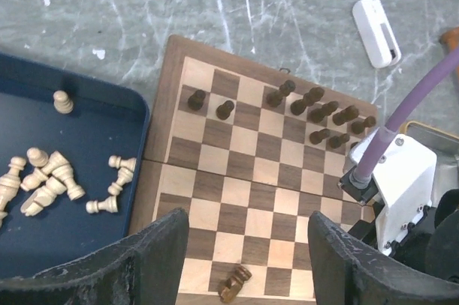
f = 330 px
Would you say the pawn at x=63, y=103 is left or right of the gripper?
A) right B) left
B) left
By how much should the gripper move forward to bring its tips level with the tray at x=1, y=118?
A) 22.7 centimetres B) 36.1 centimetres C) 14.3 centimetres
C) 14.3 centimetres
What advance is still needed to bring the fingertips level with the board at x=238, y=168?
A) 9.0 centimetres B) 14.9 centimetres C) 5.5 centimetres
B) 14.9 centimetres
Still short of the pawn at x=63, y=103 after the jaws advance 37 centimetres straight ahead?
A) No B) Yes
A) No
